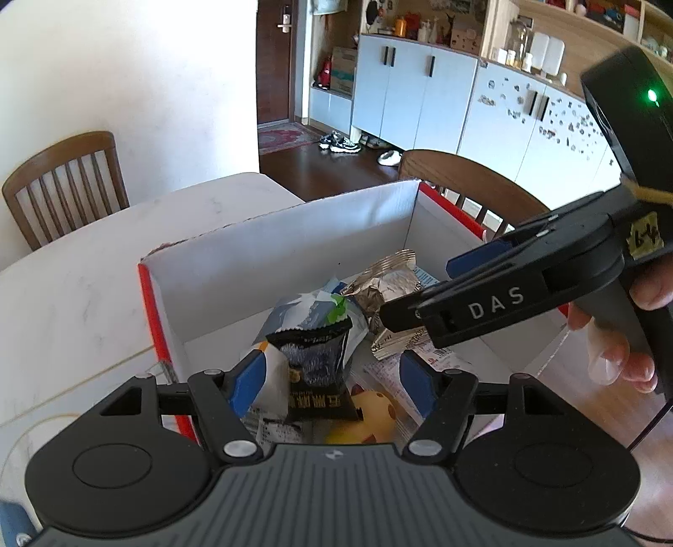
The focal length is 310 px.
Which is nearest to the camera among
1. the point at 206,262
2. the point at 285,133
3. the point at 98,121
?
the point at 206,262

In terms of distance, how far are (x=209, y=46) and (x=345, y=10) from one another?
1980mm

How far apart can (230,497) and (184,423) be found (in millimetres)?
106

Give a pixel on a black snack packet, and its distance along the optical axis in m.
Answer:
(316, 366), 0.186 m

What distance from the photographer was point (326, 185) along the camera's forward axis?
203.2cm

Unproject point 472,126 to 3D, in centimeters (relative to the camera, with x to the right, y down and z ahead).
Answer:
(82.6, -91.4, 157.0)

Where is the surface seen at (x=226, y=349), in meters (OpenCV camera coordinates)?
(-0.099, 0.064, 0.279)

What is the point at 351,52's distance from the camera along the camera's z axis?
199.5 cm

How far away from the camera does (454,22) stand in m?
1.457

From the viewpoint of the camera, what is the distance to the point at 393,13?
172.9 centimetres

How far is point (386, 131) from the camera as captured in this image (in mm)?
2143

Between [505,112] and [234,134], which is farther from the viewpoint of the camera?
[505,112]

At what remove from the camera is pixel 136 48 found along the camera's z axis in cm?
64.3

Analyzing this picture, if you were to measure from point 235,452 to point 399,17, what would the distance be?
2.691 metres

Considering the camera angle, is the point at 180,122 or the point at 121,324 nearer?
the point at 121,324

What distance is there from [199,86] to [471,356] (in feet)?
3.756

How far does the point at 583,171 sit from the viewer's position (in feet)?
3.755

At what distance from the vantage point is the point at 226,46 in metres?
0.832
